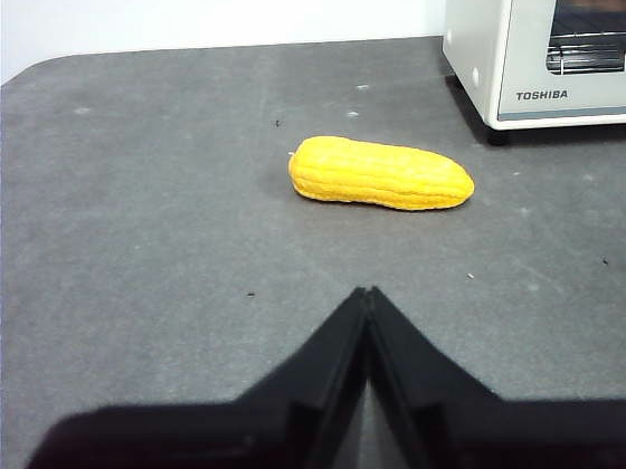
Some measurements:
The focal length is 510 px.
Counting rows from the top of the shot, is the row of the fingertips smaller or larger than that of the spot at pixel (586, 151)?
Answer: larger
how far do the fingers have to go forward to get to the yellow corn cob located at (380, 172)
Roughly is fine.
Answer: 23 cm
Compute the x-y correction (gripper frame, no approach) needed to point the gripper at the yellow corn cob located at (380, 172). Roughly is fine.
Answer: right: 1 cm; down: 3 cm
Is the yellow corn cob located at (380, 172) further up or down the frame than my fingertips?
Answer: up
